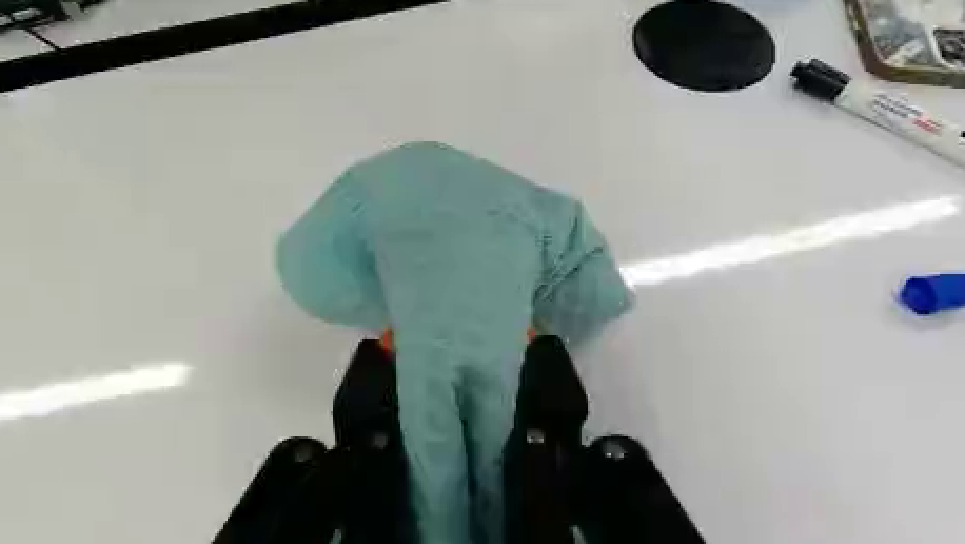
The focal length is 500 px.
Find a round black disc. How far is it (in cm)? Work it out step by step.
Location: (698, 43)
Endpoints: (635, 46), (774, 46)
Apparent size = 774 − 635 = 139 px
Physical size ≈ 8.9 cm
Depth = focal length × physical size ÷ apparent size = 500 × 8.9 ÷ 139 = 32.0 cm
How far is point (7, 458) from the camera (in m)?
0.223
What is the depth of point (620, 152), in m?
0.290
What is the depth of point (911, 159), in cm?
27.5
